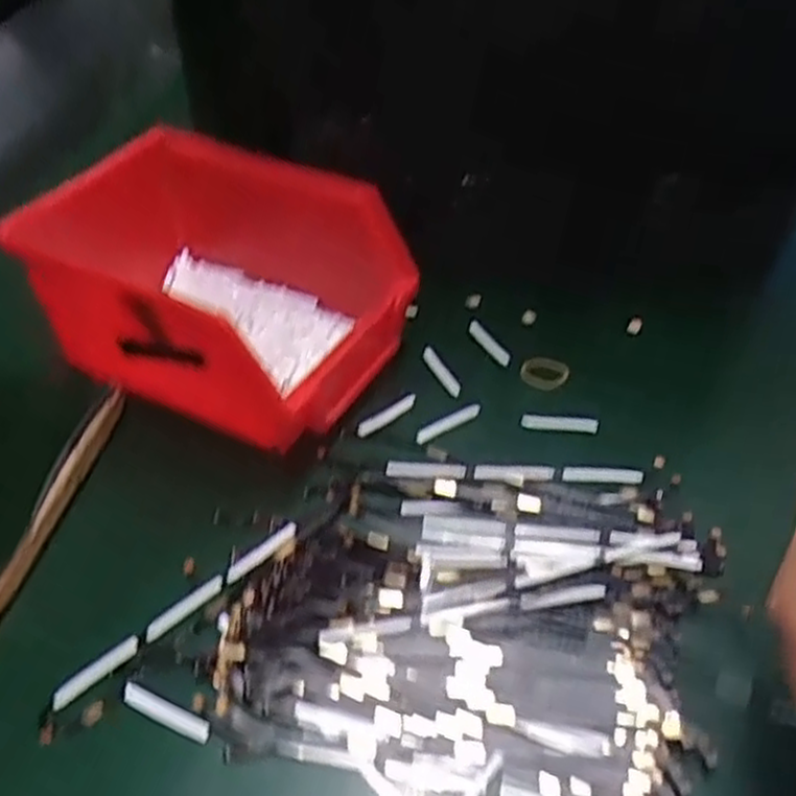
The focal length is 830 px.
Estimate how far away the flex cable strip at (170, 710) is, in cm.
27.0
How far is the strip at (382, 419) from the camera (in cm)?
36.6
